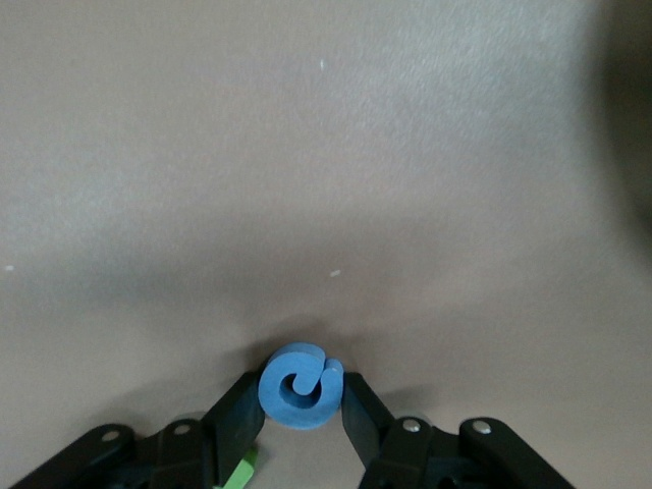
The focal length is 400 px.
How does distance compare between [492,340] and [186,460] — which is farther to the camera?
[492,340]

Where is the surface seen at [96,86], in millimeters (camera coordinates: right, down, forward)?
(-80, -55, 135)

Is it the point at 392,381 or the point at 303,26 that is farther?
the point at 392,381

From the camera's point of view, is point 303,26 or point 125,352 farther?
point 125,352

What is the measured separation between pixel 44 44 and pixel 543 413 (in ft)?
0.737

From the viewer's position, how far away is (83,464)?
0.097 m

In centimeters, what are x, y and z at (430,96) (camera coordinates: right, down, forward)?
(3.4, -5.1, 13.2)

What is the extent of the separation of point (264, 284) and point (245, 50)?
3.20 inches

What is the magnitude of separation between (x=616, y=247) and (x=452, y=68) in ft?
0.280

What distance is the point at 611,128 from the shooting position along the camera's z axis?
0.131 metres

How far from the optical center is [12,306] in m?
0.150

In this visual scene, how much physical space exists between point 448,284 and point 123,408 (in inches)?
5.36

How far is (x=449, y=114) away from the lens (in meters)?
0.133

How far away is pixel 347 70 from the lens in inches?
5.18

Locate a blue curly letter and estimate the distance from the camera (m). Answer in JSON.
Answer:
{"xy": [301, 385], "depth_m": 0.144}

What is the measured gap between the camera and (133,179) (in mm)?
140

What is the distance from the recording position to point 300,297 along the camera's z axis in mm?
146

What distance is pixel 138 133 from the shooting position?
0.450ft
